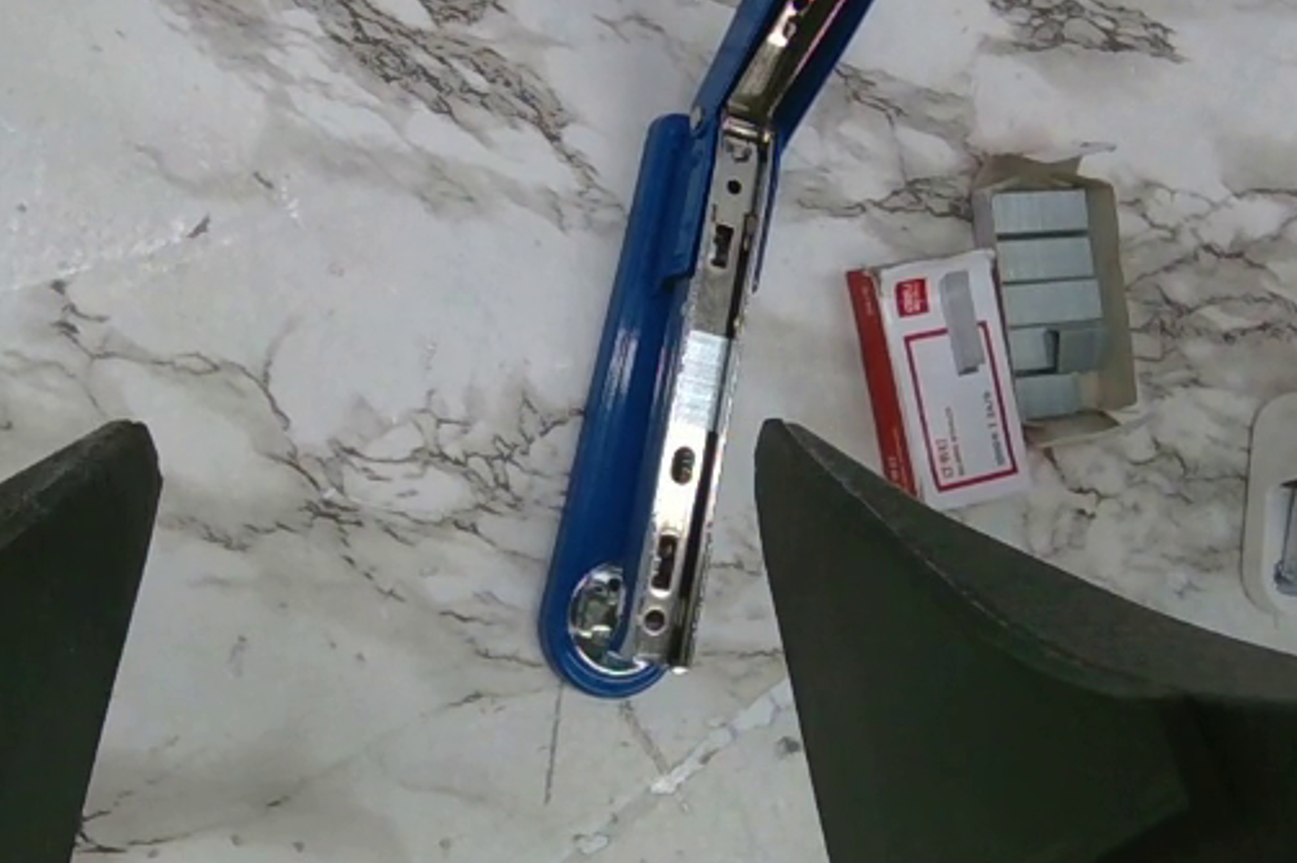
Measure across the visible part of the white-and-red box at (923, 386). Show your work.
Actual size ≈ 3.9 cm
Endpoints: (873, 395), (1008, 372)
Apparent size = √((1008 - 873)² + (395 - 372)²) = 137 px
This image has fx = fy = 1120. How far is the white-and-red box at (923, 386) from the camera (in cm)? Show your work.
Distance = focal length · actual size / apparent size = 1120 · 3.9 / 137 = 31.9 cm
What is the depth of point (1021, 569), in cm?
9.4
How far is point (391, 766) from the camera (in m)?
0.275
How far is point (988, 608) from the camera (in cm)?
8.5
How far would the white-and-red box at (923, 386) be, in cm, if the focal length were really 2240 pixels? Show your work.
Distance = focal length · actual size / apparent size = 2240 · 3.9 / 137 = 63.8 cm
